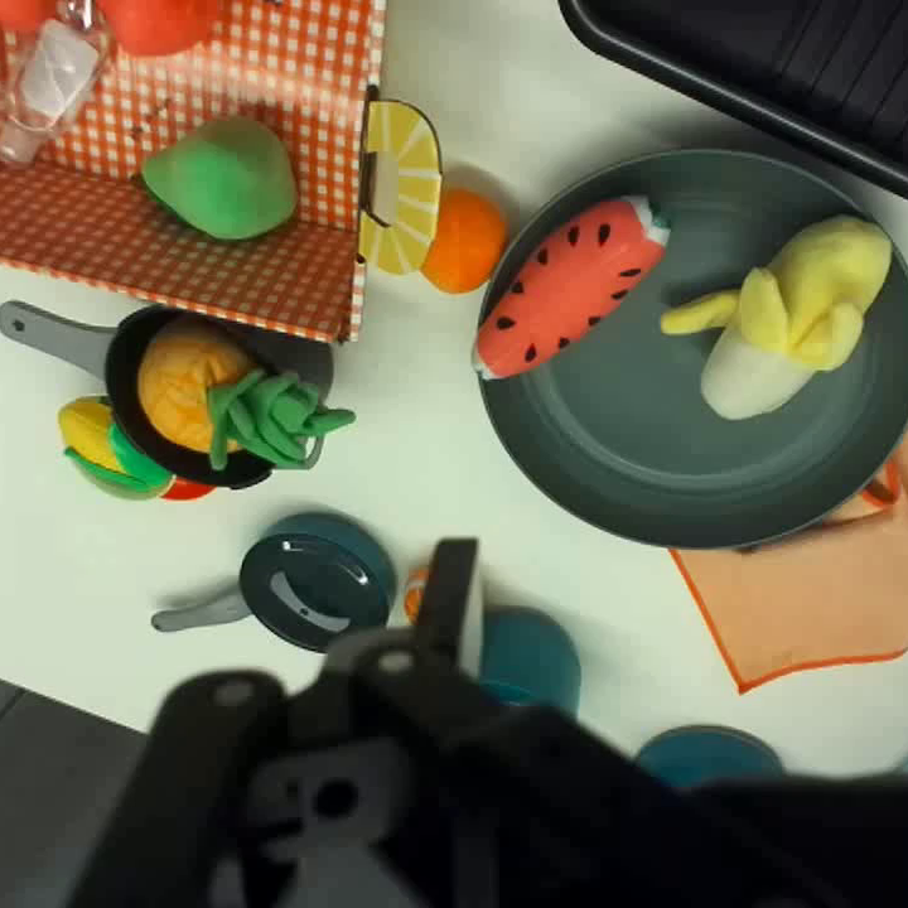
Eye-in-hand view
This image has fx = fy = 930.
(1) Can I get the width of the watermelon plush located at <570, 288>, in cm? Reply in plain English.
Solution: I'd estimate 5.2 centimeters.
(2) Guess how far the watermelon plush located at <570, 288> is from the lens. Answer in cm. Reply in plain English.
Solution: Approximately 49.8 centimeters.
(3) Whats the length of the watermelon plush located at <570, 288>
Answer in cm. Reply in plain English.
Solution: It comes to about 12.5 centimeters.
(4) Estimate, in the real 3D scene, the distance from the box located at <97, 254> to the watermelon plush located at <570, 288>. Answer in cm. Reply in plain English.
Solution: About 25.5 centimeters, straight-line.
